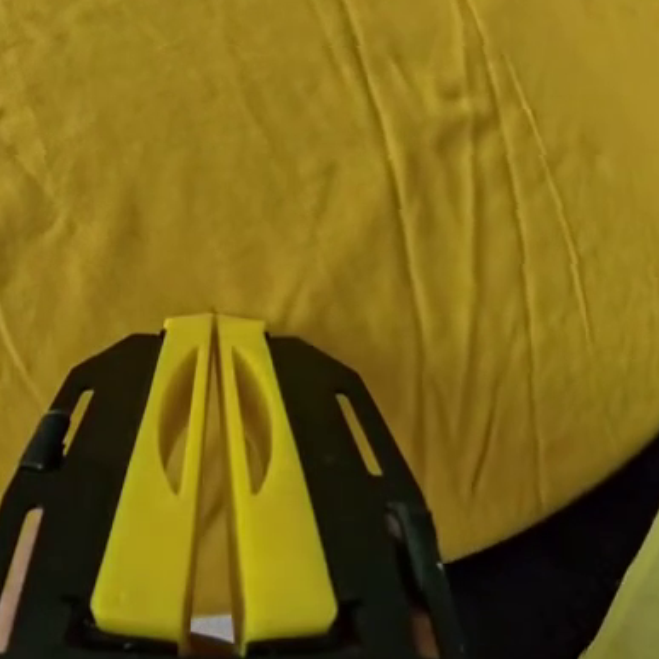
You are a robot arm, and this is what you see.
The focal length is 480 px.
Of the spot at (329, 544) and the spot at (617, 210), which sits deeper in the scene? Tell me briefly. -> the spot at (617, 210)
Of the spot at (128, 167) and the spot at (377, 67), which sits deeper in the scene? Tell me briefly. -> the spot at (377, 67)
what is distance of the spot at (256, 99) to the camera
Tell me briefly. -> Close to 19 centimeters.
What's the length of the vector from the spot at (377, 67) to the spot at (329, 544)? Tell me briefly. -> About 21 centimeters.
Find out if the spot at (298, 85) is farther than 10 centimeters from the camera
Answer yes or no. -> Yes
From the camera, how far is the spot at (263, 234)? Tell me briefly. -> Looks like 19 centimeters.
Could you tell me how far apart the spot at (256, 99) and the spot at (128, 167) really are? Tell me briefly. -> About 6 centimeters apart.
